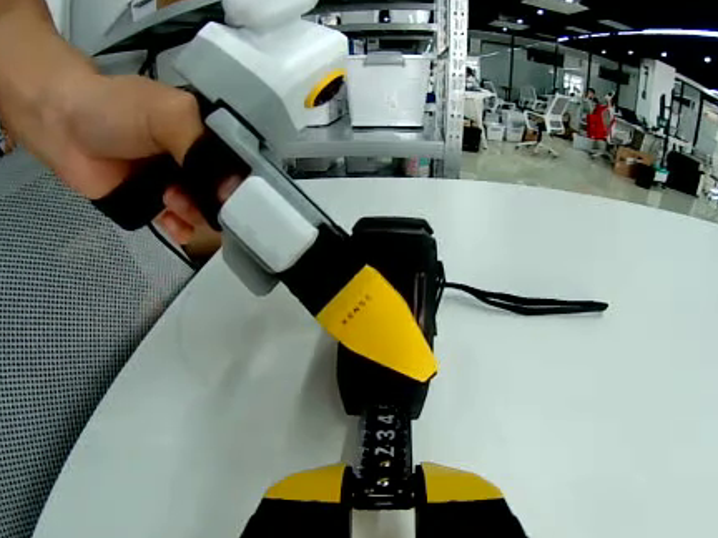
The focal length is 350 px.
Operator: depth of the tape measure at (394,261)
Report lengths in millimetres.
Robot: approximately 159 mm
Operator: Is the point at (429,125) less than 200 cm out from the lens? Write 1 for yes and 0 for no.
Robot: 1
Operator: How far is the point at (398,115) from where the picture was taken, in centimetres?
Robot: approximately 108.4 cm
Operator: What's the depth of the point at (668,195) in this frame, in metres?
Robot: approximately 2.983 m
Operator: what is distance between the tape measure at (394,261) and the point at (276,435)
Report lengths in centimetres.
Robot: approximately 10.9 cm
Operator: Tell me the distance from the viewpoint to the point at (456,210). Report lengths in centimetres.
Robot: approximately 41.2 cm
